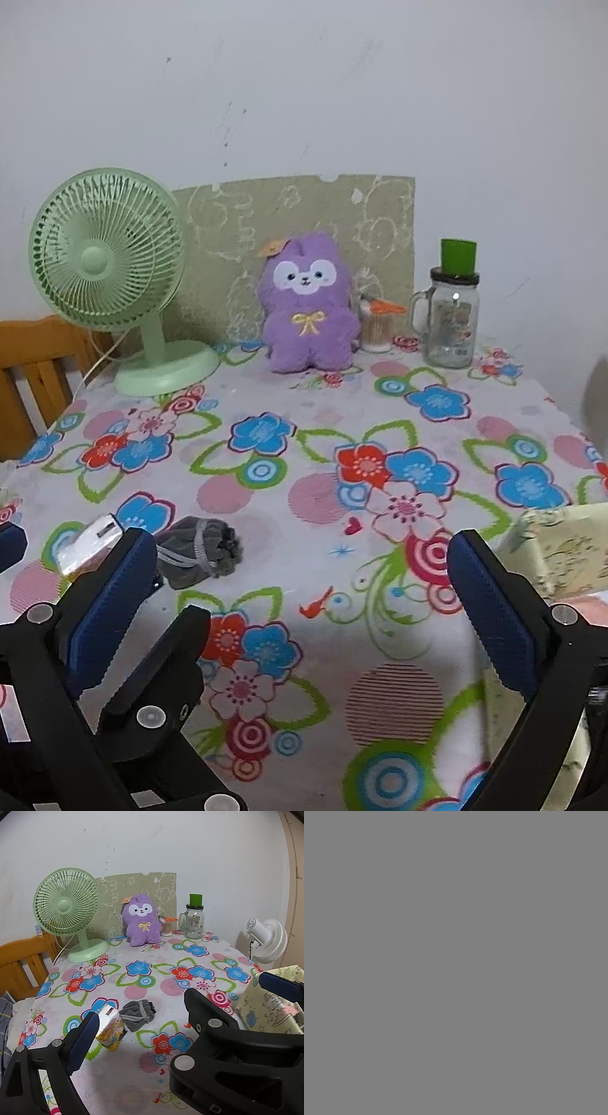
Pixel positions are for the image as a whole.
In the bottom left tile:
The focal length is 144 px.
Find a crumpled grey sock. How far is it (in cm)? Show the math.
Location: (138, 1014)
Endpoints: (129, 1001), (145, 1024)
Size in the image = √((145 - 129)² + (1024 - 1001)²) = 28 px
Real size ≈ 4.9 cm
Depth = focal length · real size / size in the image = 144 · 4.9 / 28 = 25.2 cm
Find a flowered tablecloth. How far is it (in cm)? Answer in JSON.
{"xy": [171, 974], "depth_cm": 37.2}
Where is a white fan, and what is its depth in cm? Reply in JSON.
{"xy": [268, 942], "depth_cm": 59.2}
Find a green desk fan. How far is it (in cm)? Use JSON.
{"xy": [66, 909], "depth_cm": 32.0}
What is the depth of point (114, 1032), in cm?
19.6
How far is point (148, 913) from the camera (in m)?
0.510
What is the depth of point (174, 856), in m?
0.470
